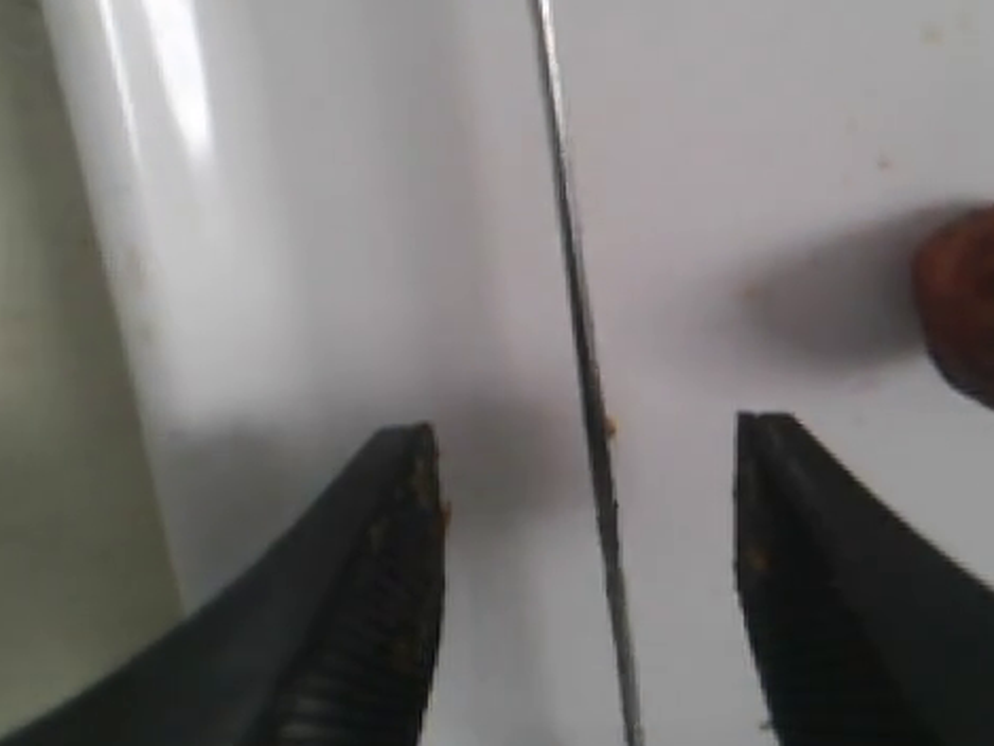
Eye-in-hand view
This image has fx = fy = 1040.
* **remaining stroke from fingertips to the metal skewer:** 2.0 cm.
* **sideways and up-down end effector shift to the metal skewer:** 0.1 cm to the left, then 2.7 cm up.
